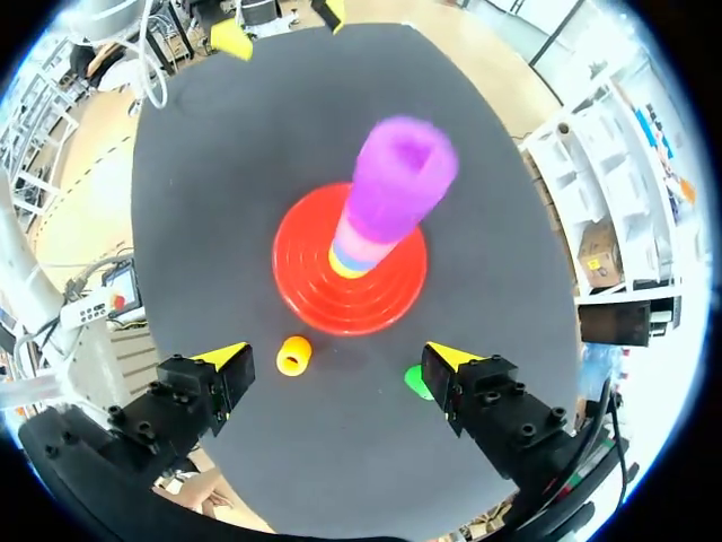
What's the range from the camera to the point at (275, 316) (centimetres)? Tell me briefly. Looks like 25.1 cm.
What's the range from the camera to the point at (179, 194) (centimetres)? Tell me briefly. Looks like 25.9 cm.
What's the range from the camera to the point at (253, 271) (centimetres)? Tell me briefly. Looks like 25.6 cm.
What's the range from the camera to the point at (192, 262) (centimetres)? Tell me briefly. Looks like 25.0 cm.
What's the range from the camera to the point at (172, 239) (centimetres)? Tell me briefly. Looks like 25.1 cm.
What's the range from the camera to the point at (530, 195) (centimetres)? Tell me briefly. Looks like 30.7 cm.
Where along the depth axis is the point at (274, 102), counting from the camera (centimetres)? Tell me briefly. Somewhere near 28.7 cm.
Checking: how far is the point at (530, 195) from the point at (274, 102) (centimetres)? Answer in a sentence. It comes to 44.2 cm.
